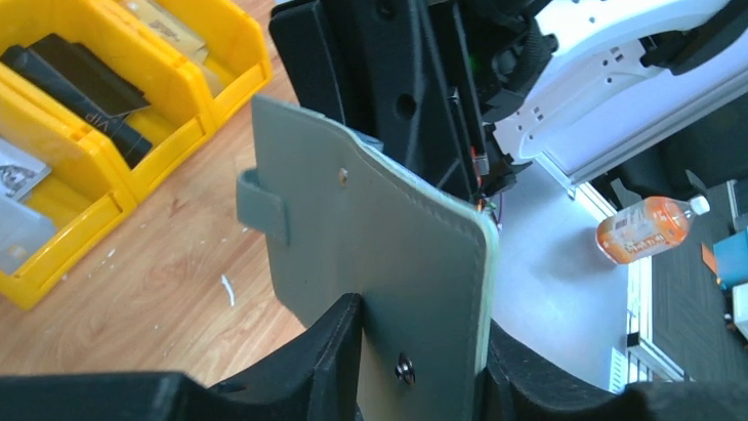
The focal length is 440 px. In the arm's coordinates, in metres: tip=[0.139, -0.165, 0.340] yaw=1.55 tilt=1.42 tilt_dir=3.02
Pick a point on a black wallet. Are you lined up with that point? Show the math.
Black wallet: pixel (75, 88)
Going straight down, the gripper lands at: (208, 417)
Gap right in the image ≈ -0.186 m
Gap up in the image ≈ 0.260 m
Image right, in the arm's axes = (cos(yaw), sin(yaw)) = (cos(1.55), sin(1.55)) = (0.021, 1.000)
Image up, in the arm's axes = (-sin(yaw), cos(yaw)) = (-1.000, 0.021)
Move = gap right × image right + gap up × image up = -0.186 × (0.021, 1.000) + 0.260 × (-1.000, 0.021) = (-0.264, -0.181) m
New position = tip + move = (0.139, -0.165) + (-0.264, -0.181) = (-0.125, -0.346) m
Length of the move = √((-0.264)² + (-0.181)²) = 0.320 m
Lined up (within 0.02 m)? 0.320 ≥ 0.02, so no
